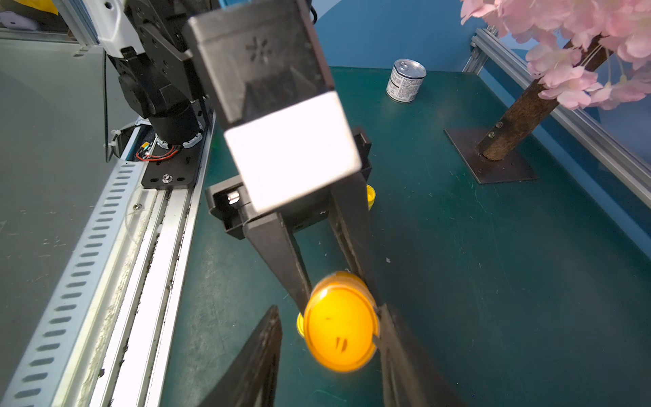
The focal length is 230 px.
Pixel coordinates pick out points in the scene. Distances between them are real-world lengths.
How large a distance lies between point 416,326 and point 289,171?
0.964ft

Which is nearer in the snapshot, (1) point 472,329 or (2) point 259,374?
(2) point 259,374

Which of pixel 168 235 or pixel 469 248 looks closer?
pixel 168 235

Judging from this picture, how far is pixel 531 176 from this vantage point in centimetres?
46.4

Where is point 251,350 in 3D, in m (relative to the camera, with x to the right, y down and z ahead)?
(-0.023, 0.045, 0.070)

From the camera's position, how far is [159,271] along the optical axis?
281 millimetres

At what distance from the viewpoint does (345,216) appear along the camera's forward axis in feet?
0.45

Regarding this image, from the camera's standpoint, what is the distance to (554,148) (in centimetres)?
51.9

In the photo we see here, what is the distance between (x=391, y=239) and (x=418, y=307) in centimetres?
9.1

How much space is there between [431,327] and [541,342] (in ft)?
0.48

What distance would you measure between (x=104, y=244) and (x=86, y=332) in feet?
0.32

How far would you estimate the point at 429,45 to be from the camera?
679mm

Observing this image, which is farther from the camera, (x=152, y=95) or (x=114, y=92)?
(x=114, y=92)

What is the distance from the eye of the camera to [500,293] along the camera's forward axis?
320 millimetres

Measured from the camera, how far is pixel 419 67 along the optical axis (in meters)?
0.55

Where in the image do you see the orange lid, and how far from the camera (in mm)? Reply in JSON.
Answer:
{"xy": [340, 334], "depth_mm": 100}

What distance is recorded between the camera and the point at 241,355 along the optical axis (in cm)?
6.8

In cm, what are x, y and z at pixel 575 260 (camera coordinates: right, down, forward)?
(40.2, 10.5, 36.8)
